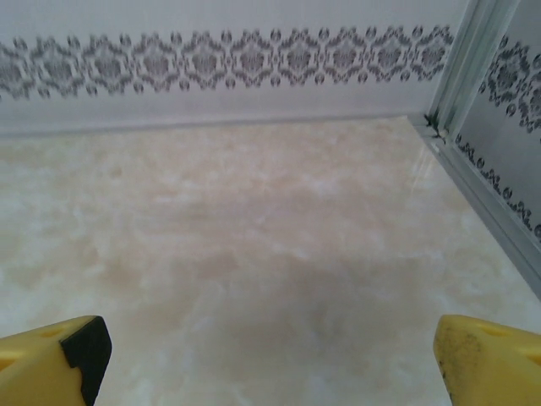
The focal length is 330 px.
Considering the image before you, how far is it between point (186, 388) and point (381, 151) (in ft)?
1.061

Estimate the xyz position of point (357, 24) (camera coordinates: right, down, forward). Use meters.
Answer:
(0.107, -0.223, 0.404)

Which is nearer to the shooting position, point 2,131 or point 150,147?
point 150,147

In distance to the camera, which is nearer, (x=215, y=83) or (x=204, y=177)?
(x=204, y=177)

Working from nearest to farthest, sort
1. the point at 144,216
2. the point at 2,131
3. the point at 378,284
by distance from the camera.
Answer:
the point at 378,284 → the point at 144,216 → the point at 2,131

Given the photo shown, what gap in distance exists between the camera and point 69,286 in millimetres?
269

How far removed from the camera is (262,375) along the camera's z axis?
0.221m

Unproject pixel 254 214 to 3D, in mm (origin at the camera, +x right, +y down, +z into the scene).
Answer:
(-16, 8, 326)

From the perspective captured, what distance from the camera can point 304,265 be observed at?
0.285 meters

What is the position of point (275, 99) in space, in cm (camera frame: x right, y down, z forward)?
(0.6, -14.8, 46.0)

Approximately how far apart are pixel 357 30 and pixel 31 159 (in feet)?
1.388

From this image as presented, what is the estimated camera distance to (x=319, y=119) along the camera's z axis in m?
0.472

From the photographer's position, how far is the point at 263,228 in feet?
1.030

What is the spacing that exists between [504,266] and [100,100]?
49.2cm

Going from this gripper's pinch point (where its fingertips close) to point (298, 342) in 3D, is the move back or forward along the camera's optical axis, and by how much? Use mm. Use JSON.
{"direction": "forward", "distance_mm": 144}

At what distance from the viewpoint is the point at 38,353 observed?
0.069 meters

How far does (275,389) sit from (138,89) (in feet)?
1.279

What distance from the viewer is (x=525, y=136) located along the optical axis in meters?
0.370

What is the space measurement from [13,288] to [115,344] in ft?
0.357

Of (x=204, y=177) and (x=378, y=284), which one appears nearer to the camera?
(x=378, y=284)

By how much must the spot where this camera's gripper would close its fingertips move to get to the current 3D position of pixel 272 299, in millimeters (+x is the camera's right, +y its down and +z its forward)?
(1, 38, 168)

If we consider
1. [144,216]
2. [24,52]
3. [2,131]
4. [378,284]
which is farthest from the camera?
[2,131]

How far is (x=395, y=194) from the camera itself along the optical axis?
34.7cm

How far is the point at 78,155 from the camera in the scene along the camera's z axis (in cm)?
39.5

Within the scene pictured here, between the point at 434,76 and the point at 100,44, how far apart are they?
0.436m

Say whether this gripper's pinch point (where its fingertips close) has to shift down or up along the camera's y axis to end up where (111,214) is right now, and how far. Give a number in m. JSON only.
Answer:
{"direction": "up", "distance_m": 0.028}

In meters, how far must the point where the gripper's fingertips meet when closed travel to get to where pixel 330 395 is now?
0.152
